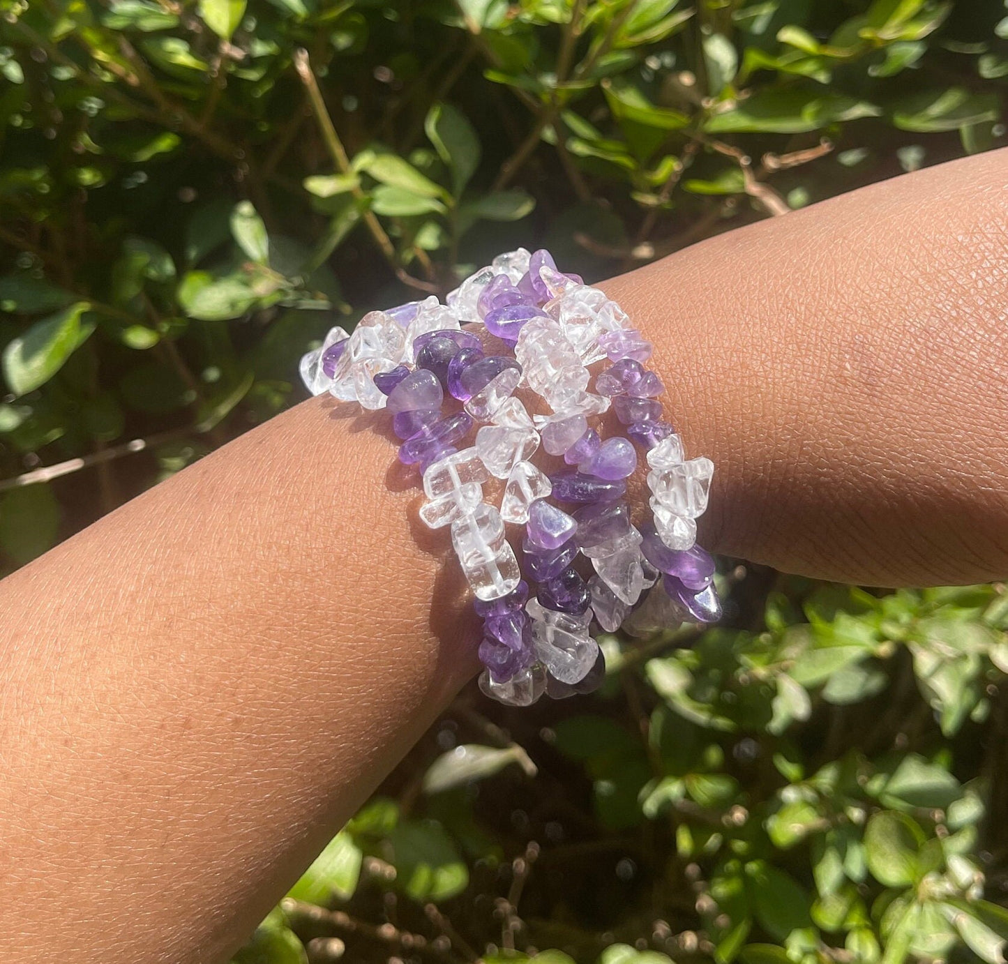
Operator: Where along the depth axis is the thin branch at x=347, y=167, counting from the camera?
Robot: 25.7 cm
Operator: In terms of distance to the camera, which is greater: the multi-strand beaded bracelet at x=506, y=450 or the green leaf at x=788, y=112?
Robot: the green leaf
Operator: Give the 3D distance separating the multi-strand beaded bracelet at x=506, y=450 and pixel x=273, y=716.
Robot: 5.9 cm
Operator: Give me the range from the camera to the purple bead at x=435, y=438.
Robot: 20.6 cm
